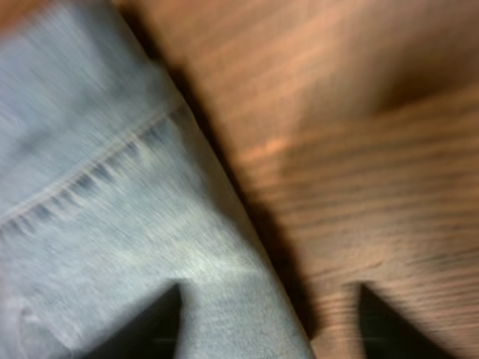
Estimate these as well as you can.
**Question:** Check whether the denim located at (99, 217) sits less than 57 millimeters away from the jaw tips. Return a boolean.
**Answer:** false

